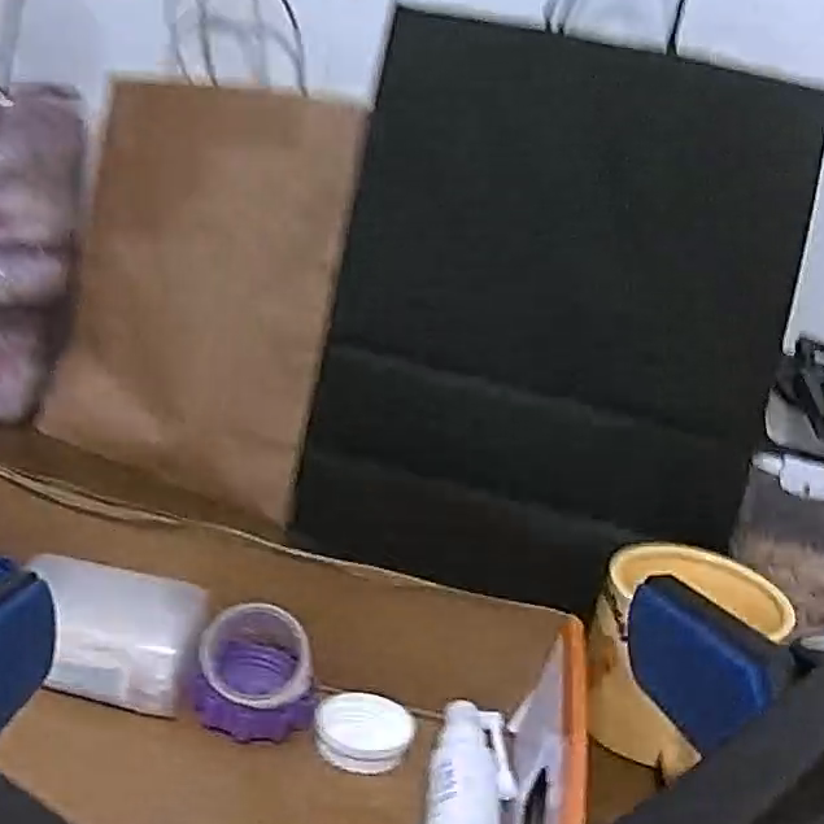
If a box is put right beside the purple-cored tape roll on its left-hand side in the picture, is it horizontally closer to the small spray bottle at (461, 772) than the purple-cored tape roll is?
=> no
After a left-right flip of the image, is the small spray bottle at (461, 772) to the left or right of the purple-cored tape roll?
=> left
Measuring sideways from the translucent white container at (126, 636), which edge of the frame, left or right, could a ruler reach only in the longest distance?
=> right
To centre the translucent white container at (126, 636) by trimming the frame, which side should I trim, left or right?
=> right
